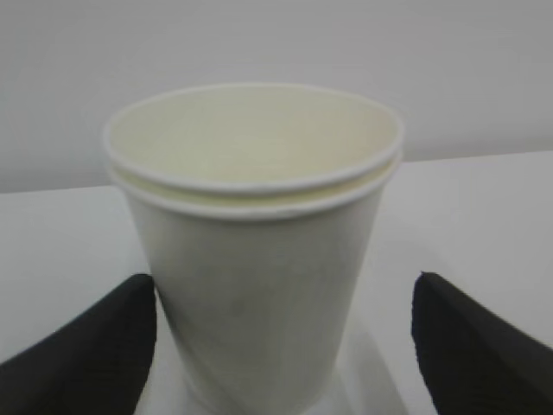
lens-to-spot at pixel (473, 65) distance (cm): 28.2
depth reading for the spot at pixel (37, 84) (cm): 24.9
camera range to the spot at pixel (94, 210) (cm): 23.0
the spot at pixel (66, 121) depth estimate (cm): 26.3
